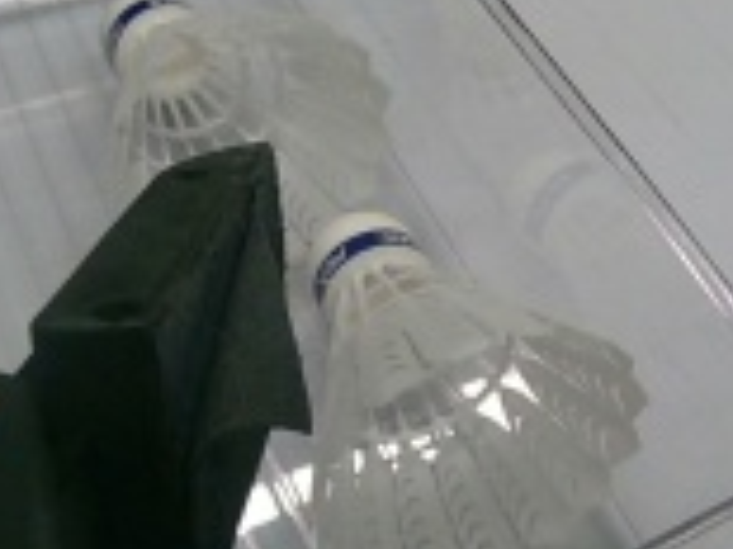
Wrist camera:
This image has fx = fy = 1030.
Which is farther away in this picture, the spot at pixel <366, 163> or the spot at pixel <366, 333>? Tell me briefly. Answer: Farther: the spot at pixel <366, 163>
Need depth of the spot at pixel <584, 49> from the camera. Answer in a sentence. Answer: I'd say 29.5 centimeters.
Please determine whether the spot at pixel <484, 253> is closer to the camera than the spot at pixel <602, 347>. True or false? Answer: False
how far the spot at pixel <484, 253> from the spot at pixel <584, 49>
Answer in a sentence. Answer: It's about 8.2 centimeters.
